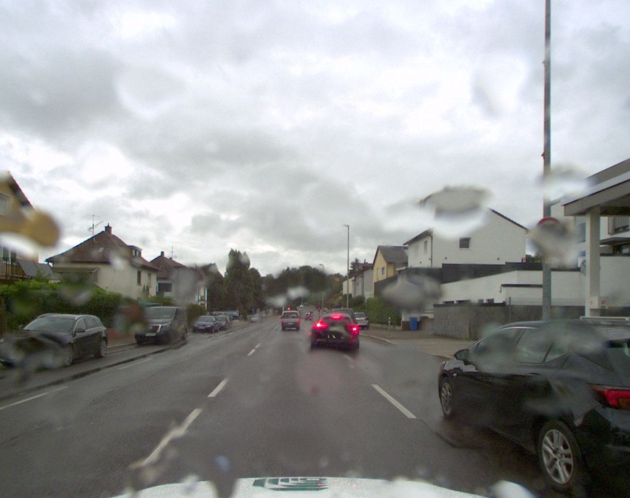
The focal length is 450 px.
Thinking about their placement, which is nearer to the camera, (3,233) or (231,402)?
(231,402)

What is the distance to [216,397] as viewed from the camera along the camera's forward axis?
25.7ft

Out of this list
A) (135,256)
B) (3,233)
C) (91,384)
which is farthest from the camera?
(135,256)

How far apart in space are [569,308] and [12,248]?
105 feet

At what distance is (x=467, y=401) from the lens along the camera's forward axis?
555 cm

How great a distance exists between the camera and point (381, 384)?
953 cm

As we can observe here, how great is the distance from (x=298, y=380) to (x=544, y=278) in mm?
18788

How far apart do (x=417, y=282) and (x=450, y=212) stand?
15797 mm

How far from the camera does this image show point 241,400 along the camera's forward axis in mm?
7560

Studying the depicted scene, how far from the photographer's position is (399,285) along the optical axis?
118 feet

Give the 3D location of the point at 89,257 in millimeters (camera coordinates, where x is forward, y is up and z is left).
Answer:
(44218, -896, 22874)

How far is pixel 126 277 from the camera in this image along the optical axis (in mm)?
44126

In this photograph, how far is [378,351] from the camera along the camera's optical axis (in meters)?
17.8

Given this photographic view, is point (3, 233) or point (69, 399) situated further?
point (3, 233)

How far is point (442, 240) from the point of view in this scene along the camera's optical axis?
4441 cm

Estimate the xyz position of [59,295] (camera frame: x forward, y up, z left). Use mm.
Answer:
(18283, -1914, 10897)

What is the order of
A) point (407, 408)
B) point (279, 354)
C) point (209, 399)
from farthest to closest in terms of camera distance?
1. point (279, 354)
2. point (209, 399)
3. point (407, 408)

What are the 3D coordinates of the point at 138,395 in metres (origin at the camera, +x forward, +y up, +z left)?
(8.19, -2.78, 3.42)

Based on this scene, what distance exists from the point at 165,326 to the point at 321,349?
8.81m

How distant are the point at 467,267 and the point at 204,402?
32.4 meters

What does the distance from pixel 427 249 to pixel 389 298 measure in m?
9.83

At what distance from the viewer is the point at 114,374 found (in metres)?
10.9

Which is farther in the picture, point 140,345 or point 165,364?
point 140,345
